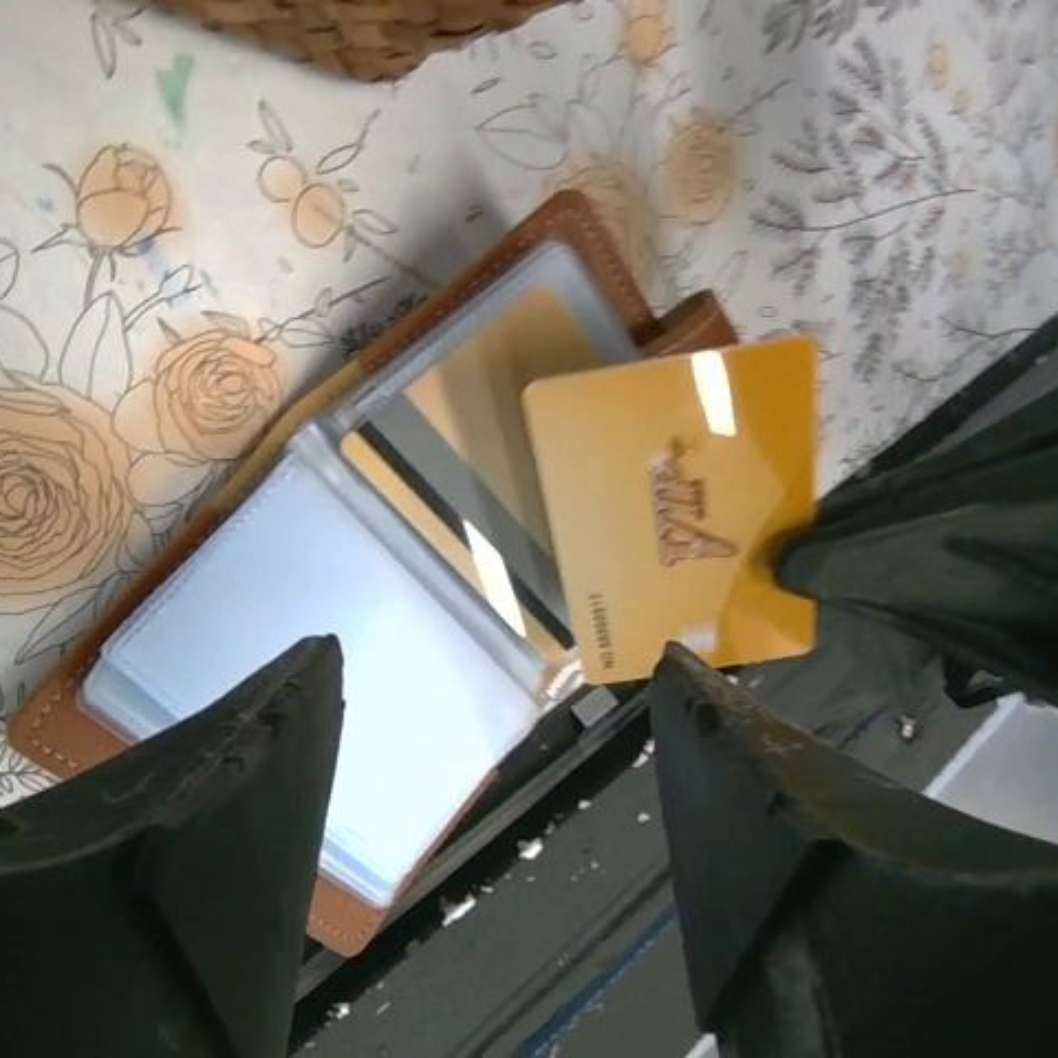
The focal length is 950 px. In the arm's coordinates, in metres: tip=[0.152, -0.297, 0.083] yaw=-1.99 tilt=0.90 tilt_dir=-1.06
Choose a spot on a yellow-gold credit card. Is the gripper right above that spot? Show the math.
Yellow-gold credit card: pixel (668, 503)
Going straight down, the gripper lands at: (314, 583)
Offset right in the picture: about 0.057 m
Offset up in the picture: about 0.018 m
Picture right, in the arm's axes = (cos(yaw), sin(yaw)) = (cos(-1.99), sin(-1.99)) = (-0.407, -0.913)
Picture up, in the arm's axes = (-sin(yaw), cos(yaw)) = (0.913, -0.407)
Move = offset right * picture right + offset up * picture up = 0.057 * (-0.407, -0.913) + 0.018 * (0.913, -0.407) = (-0.007, -0.059) m
Goal = tip + move = (0.152, -0.297) + (-0.007, -0.059) = (0.145, -0.356) m
Distance to move = sqrt((-0.007)^2 + (-0.059)^2) = 0.059 m
Lined up (within 0.02 m)? 0.059 >= 0.02, so no
